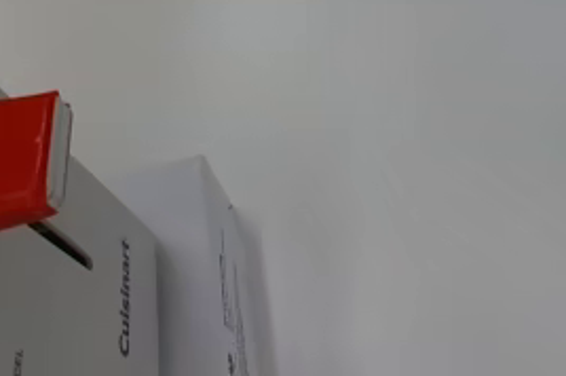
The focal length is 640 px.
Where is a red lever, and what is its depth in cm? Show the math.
Position in the image: (20, 157)
Edge pixels: (14, 227), (26, 96)
Size in the image = √((26 − 14)² + (227 − 96)²) = 132 px
Actual size ≈ 3.3 cm
Distance = focal length × actual size / size in the image = 640 × 3.3 / 132 = 16.0 cm
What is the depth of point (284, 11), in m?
0.437
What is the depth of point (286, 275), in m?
0.333
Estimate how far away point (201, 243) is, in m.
0.284
